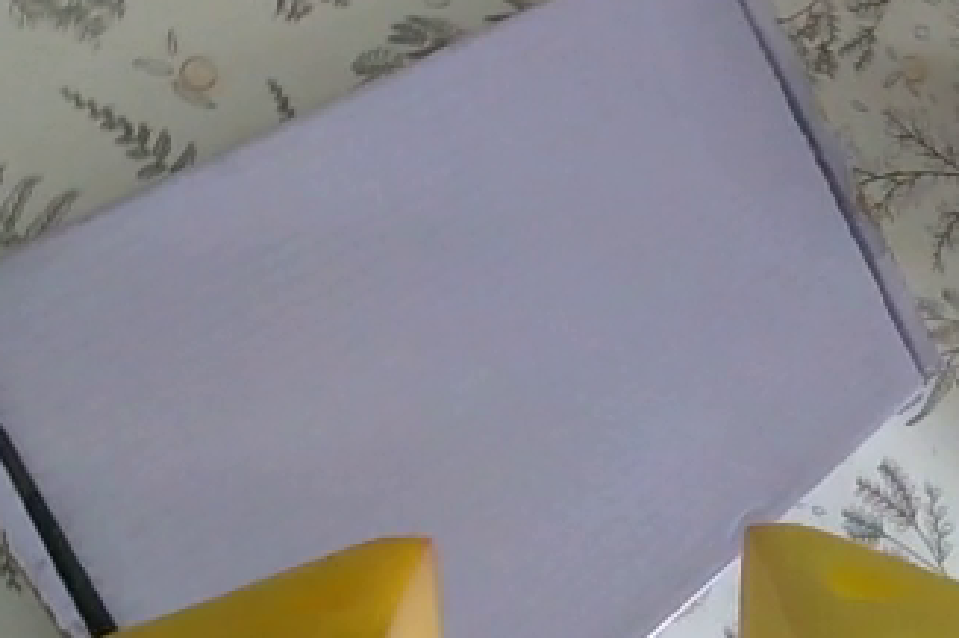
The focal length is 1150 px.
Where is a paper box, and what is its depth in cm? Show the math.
Position in the image: (551, 307)
Opposite edges: (56, 613), (866, 233)
Size in pixels = sqrt((866 - 56)^2 + (613 - 233)^2) = 895 px
Real size: about 20.0 cm
Depth = focal length * real size / size in pixels = 1150 * 20.0 / 895 = 25.7 cm
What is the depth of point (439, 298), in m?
0.236
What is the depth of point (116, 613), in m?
0.197
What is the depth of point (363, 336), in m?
0.227
